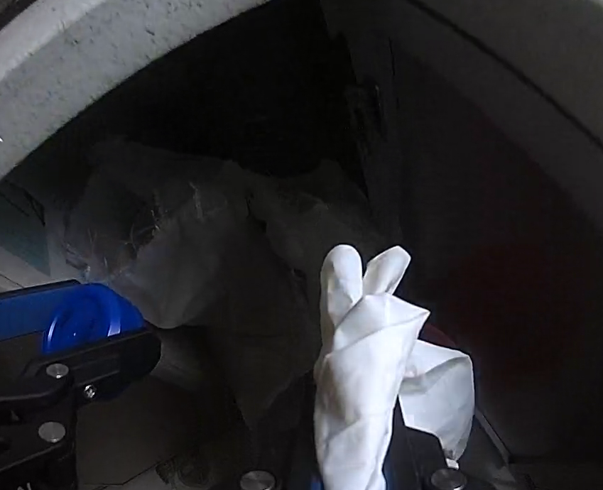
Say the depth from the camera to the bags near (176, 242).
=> Approximately 43.6 cm
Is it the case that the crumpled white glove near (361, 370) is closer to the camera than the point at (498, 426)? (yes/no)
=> Yes
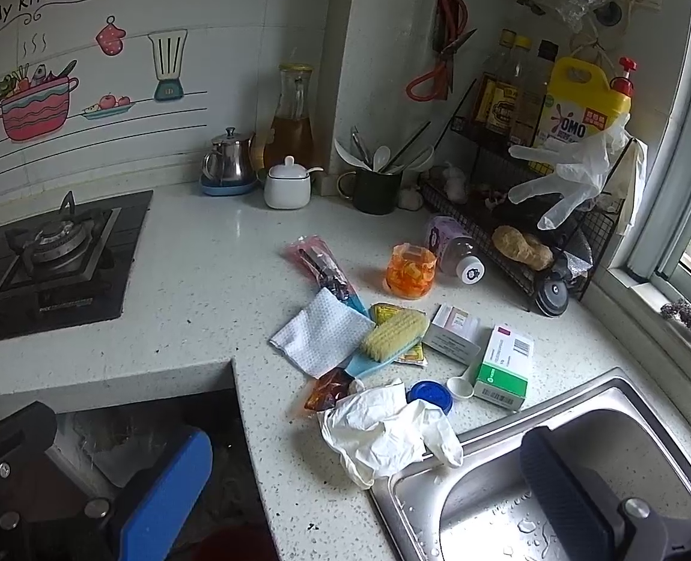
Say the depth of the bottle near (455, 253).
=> Approximately 52.4 cm
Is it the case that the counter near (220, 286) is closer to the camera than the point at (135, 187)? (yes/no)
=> Yes
